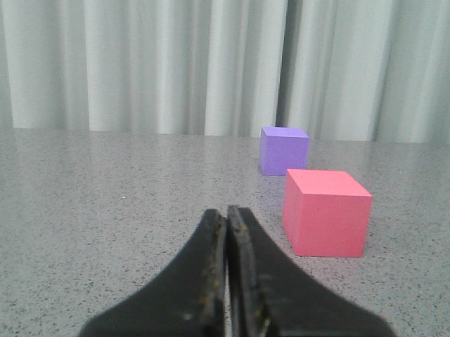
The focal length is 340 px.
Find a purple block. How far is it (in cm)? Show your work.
Location: (283, 150)
Edges: (259, 150), (308, 153)
Apparent size = sqrt((308 - 259)^2 + (153 - 150)^2) = 49 px
Actual size ≈ 7.2 cm
Depth = focal length * actual size / apparent size = 340 * 7.2 / 49 = 50.0 cm
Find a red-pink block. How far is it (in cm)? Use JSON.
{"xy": [325, 213], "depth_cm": 29.7}
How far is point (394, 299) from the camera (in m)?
0.26
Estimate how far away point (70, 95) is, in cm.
73.5
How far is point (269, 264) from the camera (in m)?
0.08
